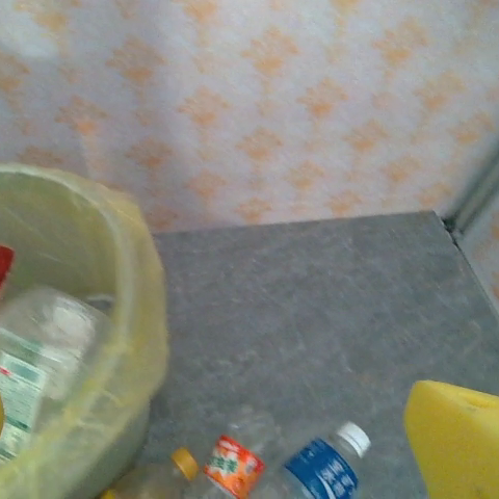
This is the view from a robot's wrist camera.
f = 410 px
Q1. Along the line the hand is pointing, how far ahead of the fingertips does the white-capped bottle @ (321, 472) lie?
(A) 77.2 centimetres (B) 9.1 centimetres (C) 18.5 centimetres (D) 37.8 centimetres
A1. C

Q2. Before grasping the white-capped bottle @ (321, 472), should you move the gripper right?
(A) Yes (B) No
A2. A

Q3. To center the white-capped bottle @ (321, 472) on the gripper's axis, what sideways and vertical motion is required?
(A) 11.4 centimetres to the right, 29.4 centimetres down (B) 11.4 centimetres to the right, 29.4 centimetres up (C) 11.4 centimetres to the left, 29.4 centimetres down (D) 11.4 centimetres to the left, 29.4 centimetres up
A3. A

